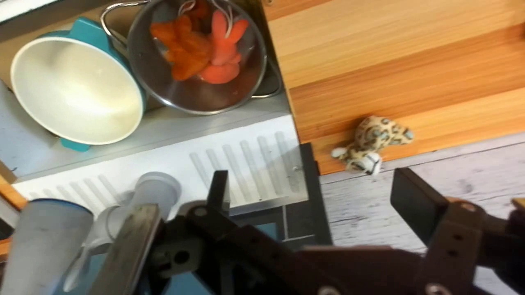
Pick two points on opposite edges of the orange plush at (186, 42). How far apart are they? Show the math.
Physical size ≈ 4.4 cm
Edges: (165, 53), (203, 34)
Size in pixels = √((203 - 165)² + (53 - 34)²) = 42 px
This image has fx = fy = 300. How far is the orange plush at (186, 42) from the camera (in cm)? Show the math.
Depth = focal length × physical size / size in pixels = 300 × 4.4 / 42 = 31.4 cm
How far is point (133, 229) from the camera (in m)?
0.101
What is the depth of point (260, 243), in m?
0.089
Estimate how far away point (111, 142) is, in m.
0.346
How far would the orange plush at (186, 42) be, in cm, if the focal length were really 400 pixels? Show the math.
Depth = focal length × physical size / size in pixels = 400 × 4.4 / 42 = 41.9 cm
